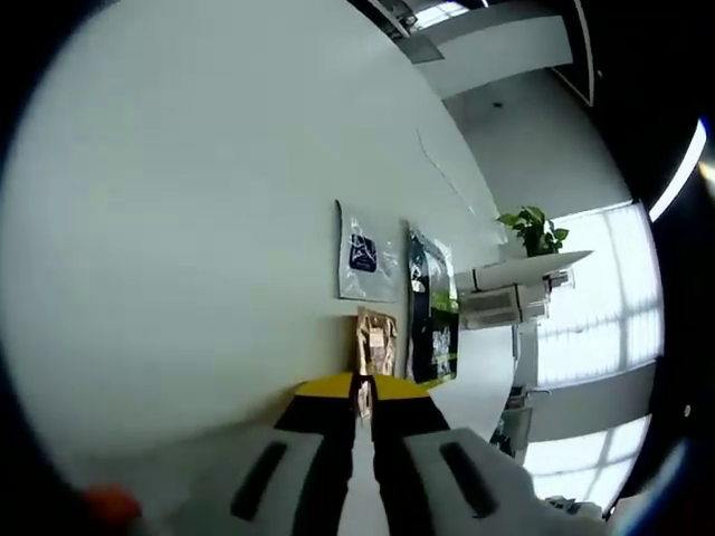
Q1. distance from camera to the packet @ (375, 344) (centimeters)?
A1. Around 14.1cm

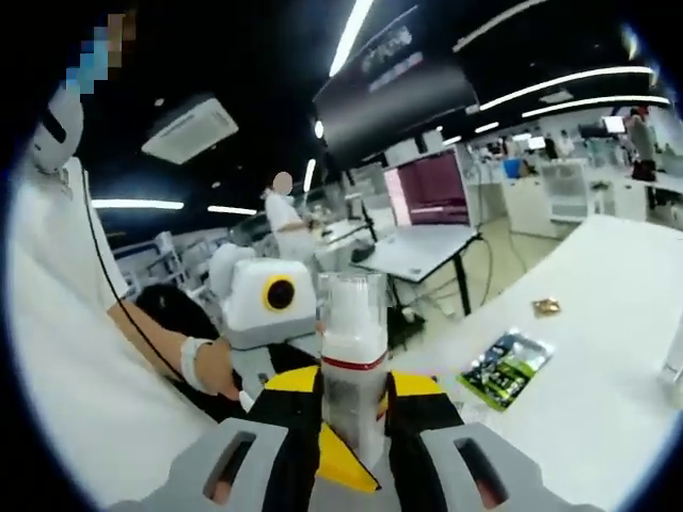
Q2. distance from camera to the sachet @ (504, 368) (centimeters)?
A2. Around 28.8cm

